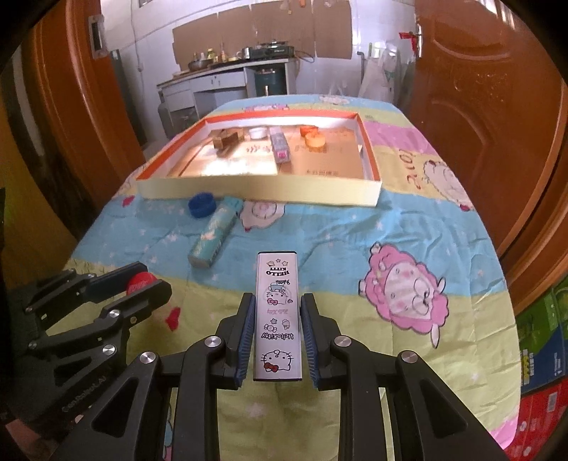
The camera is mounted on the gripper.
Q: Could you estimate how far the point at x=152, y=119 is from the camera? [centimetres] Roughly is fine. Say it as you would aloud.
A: Two hundred thirteen centimetres.
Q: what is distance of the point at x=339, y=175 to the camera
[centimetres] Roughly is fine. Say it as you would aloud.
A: Twenty-four centimetres.
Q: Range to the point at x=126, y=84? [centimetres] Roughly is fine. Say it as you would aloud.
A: One hundred sixty-three centimetres.
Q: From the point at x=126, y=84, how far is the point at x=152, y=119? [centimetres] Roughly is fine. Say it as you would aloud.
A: Sixty-five centimetres.
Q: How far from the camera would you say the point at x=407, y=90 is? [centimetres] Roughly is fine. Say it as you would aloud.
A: One hundred eight centimetres.
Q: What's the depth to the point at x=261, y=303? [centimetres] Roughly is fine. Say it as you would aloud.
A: Twelve centimetres.
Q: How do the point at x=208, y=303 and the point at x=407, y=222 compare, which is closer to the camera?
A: The point at x=208, y=303.
